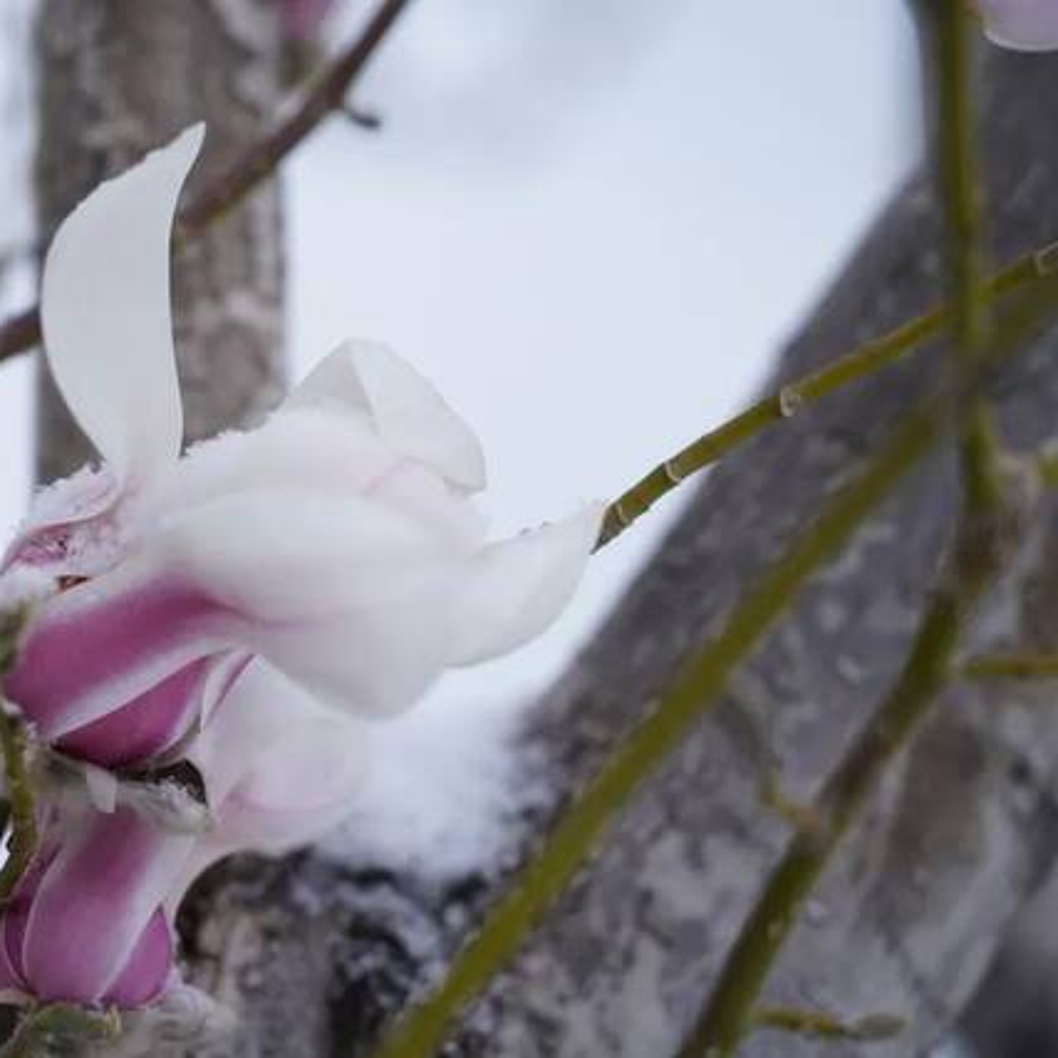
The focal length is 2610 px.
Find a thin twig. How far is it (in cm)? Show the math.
Pixel: (804, 397)
Edge pixels: (600, 536), (1046, 249)
Span in the image = sqrt((1046 - 600)^2 + (536 - 249)^2) = 530 px
True span: about 8.6 cm
Depth = focal length * true span / span in the image = 2610 * 8.6 / 530 = 42.4 cm
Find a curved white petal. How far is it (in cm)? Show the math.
Pixel: (120, 313)
Edge pixels: (120, 479), (130, 169)
Span in the image = sqrt((130 - 120)^2 + (479 - 169)^2) = 310 px
True span: about 5.0 cm
Depth = focal length * true span / span in the image = 2610 * 5.0 / 310 = 42.1 cm
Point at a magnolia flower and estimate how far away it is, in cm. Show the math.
Pixel: (246, 519)
Edge pixels: (48, 360), (484, 657)
Span in the image = sqrt((484 - 48)^2 + (657 - 360)^2) = 528 px
True span: about 8.3 cm
Depth = focal length * true span / span in the image = 2610 * 8.3 / 528 = 41.0 cm
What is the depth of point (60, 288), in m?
0.421
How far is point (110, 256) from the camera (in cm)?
42.1
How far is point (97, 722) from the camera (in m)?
0.423
